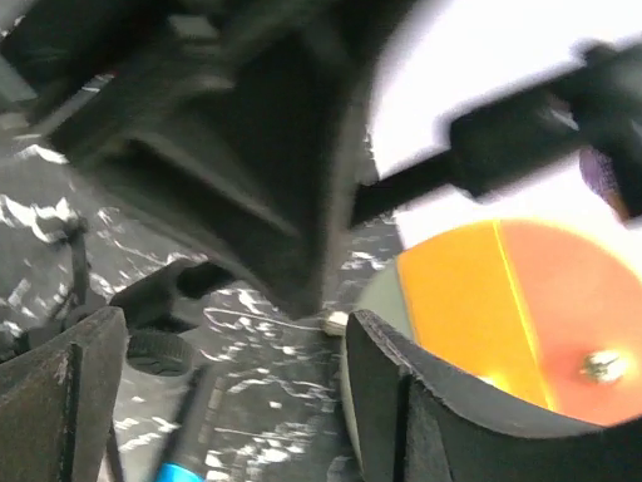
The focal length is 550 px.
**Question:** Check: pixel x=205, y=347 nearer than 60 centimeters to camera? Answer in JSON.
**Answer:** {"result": true}

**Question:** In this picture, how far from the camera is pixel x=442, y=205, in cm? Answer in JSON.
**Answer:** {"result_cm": 66.6}

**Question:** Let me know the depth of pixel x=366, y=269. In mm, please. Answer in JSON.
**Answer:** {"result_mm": 577}

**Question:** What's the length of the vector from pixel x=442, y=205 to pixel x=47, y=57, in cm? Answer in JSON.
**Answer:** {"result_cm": 60.9}

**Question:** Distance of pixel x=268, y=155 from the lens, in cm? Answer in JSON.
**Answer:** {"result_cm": 11.7}

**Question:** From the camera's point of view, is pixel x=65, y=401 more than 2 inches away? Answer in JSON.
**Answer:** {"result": true}

